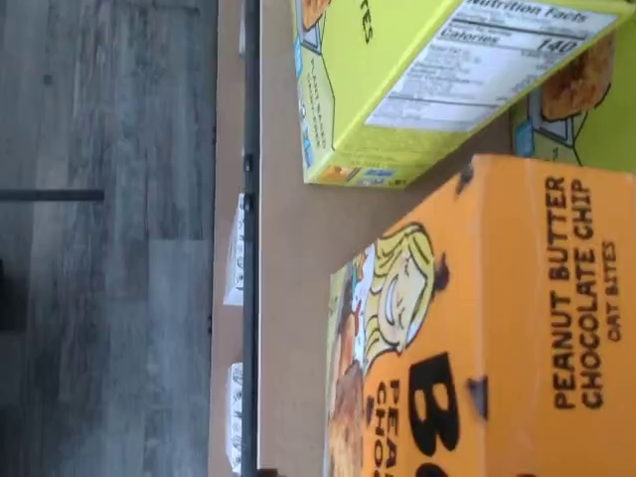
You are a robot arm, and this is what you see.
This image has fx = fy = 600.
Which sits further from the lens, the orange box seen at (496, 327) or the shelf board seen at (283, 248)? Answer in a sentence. Between the shelf board seen at (283, 248) and the orange box seen at (496, 327), the one lying at greater depth is the shelf board.
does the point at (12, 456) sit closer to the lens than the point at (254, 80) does no
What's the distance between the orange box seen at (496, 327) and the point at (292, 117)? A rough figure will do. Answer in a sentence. Measured point to point, the orange box seen at (496, 327) and the point at (292, 117) are 18 cm apart.
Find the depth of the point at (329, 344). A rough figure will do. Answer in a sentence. Relative to the camera, the point at (329, 344) sits at a depth of 25 cm.
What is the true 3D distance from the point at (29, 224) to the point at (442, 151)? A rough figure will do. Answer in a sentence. The vector from the point at (29, 224) to the point at (442, 151) has a length of 86 cm.
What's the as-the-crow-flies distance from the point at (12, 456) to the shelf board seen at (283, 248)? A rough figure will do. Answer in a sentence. The straight-line distance between the point at (12, 456) and the shelf board seen at (283, 248) is 79 cm.
